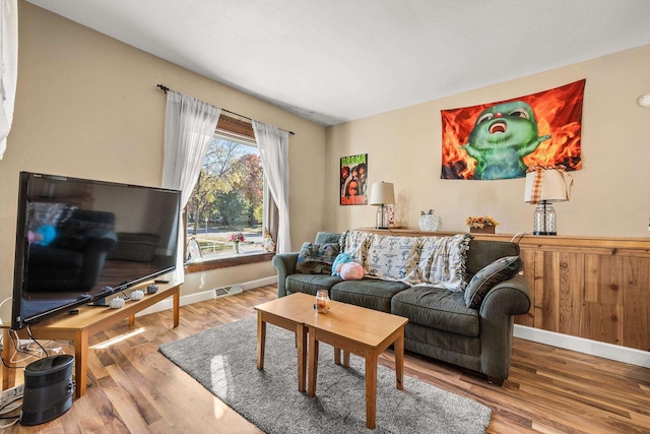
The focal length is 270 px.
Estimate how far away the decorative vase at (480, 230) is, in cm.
285.7
